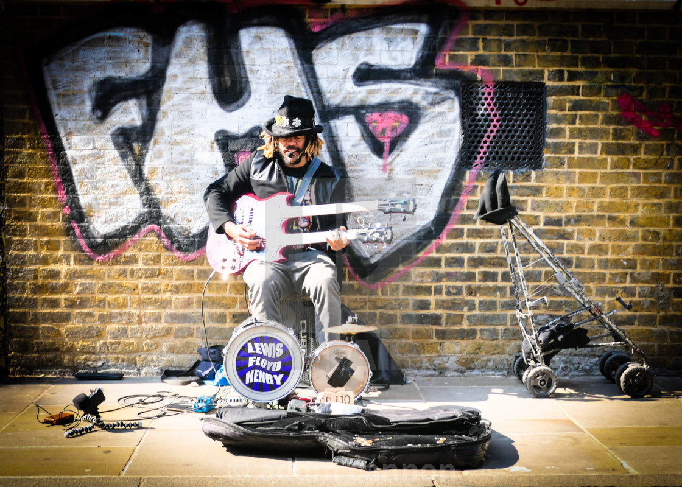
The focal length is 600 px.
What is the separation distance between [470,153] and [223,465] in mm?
3456

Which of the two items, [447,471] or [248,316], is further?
[248,316]

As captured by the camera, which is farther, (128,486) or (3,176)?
(3,176)

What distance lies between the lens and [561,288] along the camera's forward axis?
529 cm

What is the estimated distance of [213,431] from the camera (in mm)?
3738

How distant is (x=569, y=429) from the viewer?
4.13m

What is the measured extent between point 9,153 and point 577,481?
5.16 m

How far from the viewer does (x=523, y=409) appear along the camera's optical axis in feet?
14.9

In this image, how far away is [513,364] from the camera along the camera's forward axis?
5.27 metres

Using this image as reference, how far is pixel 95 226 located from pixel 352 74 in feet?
8.79

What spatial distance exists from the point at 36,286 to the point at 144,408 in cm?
176

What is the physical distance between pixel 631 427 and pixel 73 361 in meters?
4.63

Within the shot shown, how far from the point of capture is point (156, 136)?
5.34 m

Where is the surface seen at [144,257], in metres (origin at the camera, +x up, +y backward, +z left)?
(-0.12, -5.41, 1.78)

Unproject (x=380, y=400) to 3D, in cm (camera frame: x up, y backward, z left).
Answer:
(-124, -471, -31)

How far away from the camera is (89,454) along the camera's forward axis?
365 centimetres

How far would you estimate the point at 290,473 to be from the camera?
3436mm

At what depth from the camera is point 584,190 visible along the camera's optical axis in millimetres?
5445

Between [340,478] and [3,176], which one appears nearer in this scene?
[340,478]

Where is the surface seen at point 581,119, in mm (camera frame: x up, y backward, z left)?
(1122, -5410, -2181)

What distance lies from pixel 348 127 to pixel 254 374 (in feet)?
7.73
